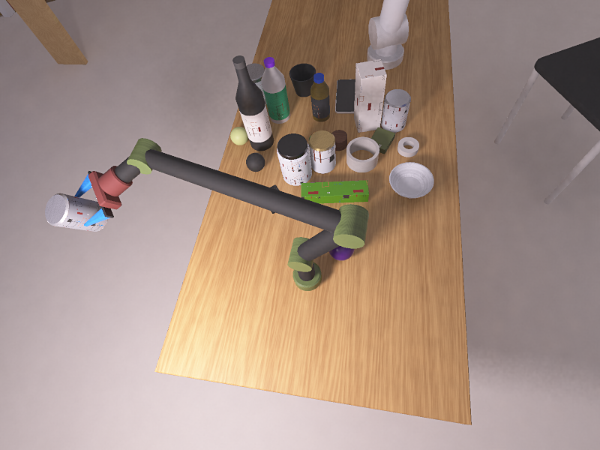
In the comparison between the spot at (118, 190) and the can @ (322, 151), the closer to the camera is the spot at (118, 190).
The distance between the camera and the spot at (355, 200) comes out to 39 inches.
The phone @ (345, 96) and the bottle @ (275, 92) sit about 10 inches from each other.
The ball @ (239, 136) appears at a camera distance of 44 inches.
The distance between the camera and the phone @ (345, 96) comes out to 47 inches.
